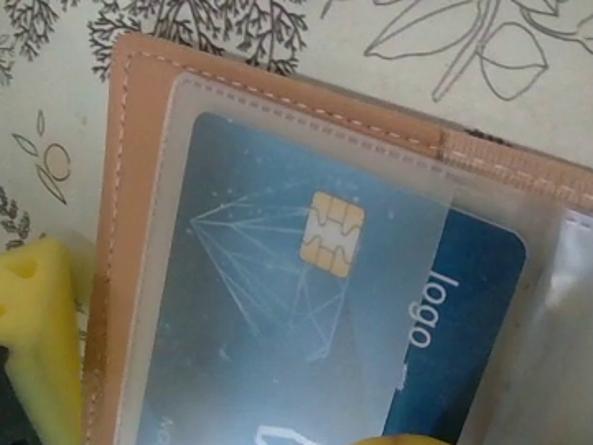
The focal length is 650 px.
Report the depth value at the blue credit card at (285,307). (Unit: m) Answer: 0.106 metres.
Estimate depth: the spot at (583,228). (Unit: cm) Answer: Estimated at 7.9 centimetres.
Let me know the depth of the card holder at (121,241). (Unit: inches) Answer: It's roughly 4.9 inches from the lens.
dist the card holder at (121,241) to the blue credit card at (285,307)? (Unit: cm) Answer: My estimate is 3.8 centimetres.
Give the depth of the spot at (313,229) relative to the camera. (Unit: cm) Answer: It's roughly 10.0 centimetres from the lens.
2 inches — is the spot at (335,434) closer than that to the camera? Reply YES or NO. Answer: NO
